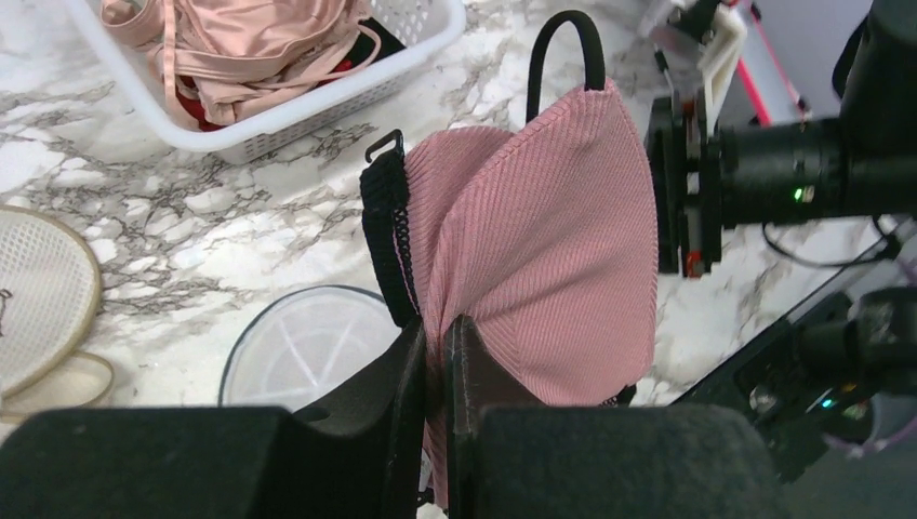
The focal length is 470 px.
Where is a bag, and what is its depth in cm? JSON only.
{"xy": [510, 215], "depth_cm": 13.2}
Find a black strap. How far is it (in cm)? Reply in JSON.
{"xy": [383, 178], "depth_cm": 13.2}
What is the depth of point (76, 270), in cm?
35.3
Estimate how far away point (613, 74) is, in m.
0.559
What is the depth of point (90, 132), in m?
0.395
